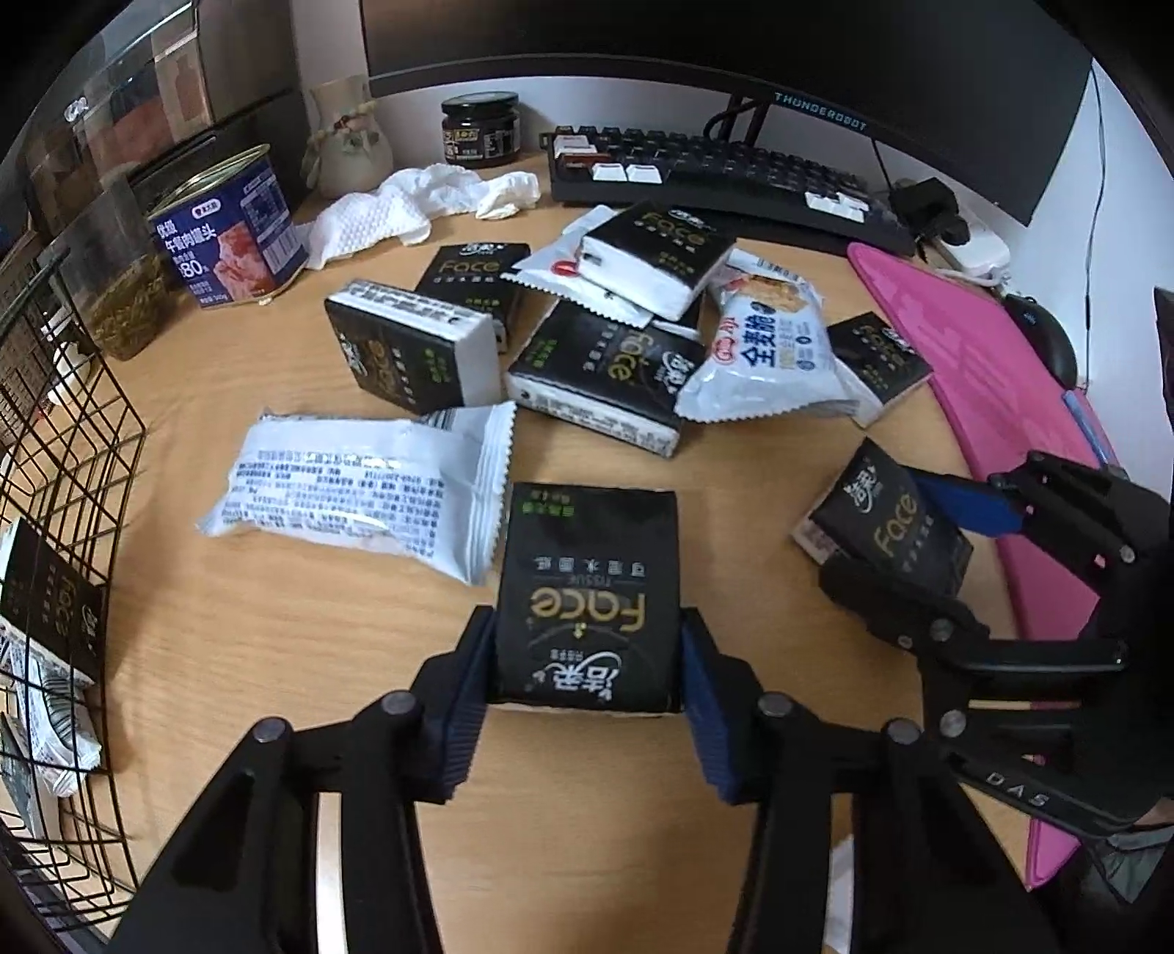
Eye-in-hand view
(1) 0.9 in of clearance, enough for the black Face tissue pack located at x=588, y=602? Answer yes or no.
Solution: No
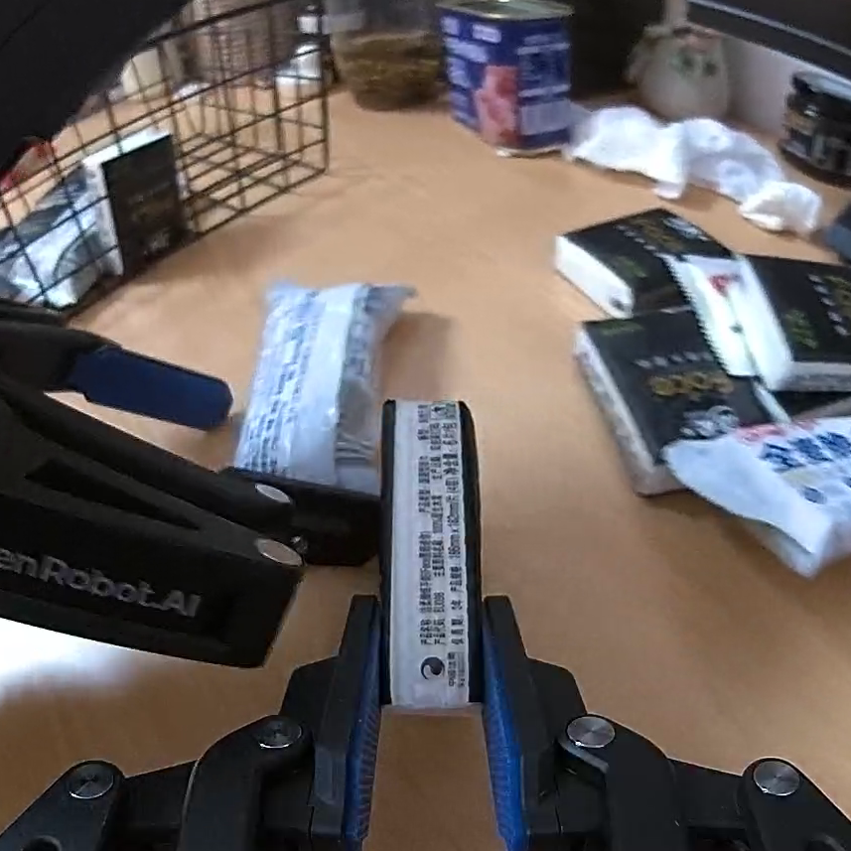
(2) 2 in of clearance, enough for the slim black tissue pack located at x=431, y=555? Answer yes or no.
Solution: Yes
